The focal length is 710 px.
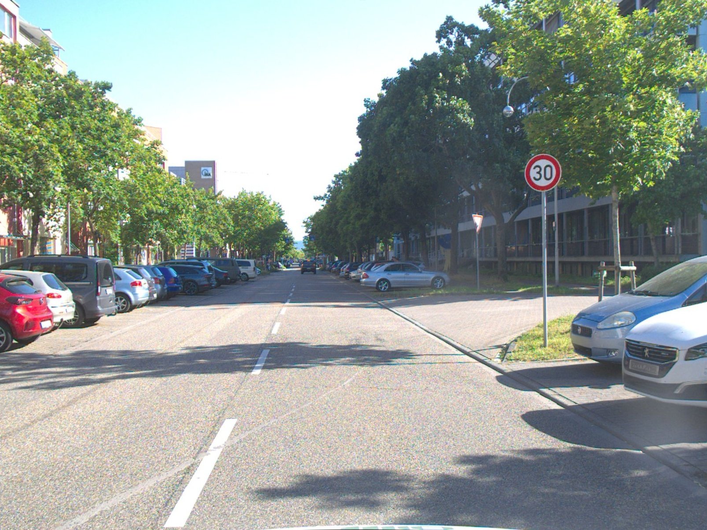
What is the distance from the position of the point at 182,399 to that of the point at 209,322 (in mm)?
11417

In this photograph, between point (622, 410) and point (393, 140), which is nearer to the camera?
point (622, 410)

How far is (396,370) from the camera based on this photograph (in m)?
10.6

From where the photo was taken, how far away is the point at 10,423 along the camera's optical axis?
7.48 meters

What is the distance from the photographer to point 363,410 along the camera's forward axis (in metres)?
7.58

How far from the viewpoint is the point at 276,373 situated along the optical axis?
10292 millimetres

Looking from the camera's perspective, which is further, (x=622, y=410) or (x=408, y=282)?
(x=408, y=282)

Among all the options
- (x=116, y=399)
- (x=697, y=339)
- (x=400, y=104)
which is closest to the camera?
(x=697, y=339)

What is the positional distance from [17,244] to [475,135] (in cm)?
2745

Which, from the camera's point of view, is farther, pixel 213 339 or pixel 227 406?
pixel 213 339

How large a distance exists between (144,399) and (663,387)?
227 inches

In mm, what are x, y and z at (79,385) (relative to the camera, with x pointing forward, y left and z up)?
(9734, 3724, -1559)

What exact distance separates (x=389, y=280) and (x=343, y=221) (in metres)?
29.9

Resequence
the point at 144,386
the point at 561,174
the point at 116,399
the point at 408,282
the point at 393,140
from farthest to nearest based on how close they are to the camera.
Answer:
1. the point at 408,282
2. the point at 393,140
3. the point at 561,174
4. the point at 144,386
5. the point at 116,399

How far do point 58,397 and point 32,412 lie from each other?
0.90 meters

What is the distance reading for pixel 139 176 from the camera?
1730 inches

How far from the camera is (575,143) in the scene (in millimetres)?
13668

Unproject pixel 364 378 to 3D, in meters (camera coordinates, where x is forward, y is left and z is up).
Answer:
(9.90, -0.15, -1.50)

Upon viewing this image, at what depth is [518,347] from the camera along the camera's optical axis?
39.7 feet

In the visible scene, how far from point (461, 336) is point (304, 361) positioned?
15.0ft

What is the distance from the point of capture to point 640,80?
12.9m

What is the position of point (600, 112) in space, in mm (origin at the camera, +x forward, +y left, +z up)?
(12331, -4288, 2526)

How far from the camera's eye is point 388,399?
823cm
